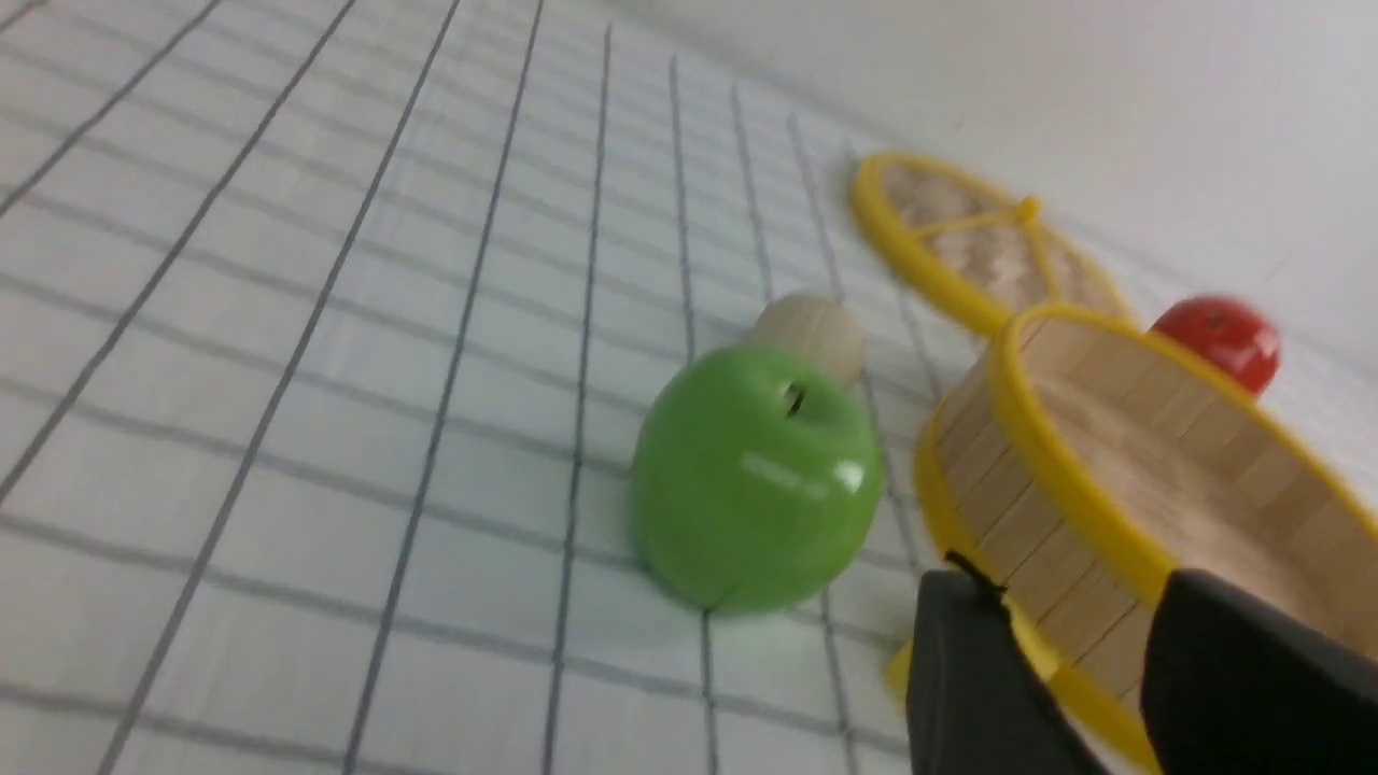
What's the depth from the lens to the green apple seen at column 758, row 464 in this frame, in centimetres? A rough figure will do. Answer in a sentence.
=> From the lens, the green apple seen at column 758, row 464 is about 28 centimetres away.
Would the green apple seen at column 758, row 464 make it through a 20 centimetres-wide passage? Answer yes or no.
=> Yes
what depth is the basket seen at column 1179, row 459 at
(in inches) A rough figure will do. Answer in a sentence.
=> The basket seen at column 1179, row 459 appears at a camera distance of 20 inches.
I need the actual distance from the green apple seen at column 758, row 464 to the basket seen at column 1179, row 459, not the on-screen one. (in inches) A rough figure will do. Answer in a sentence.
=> The real-world distance between the green apple seen at column 758, row 464 and the basket seen at column 1179, row 459 is approximately 13 inches.
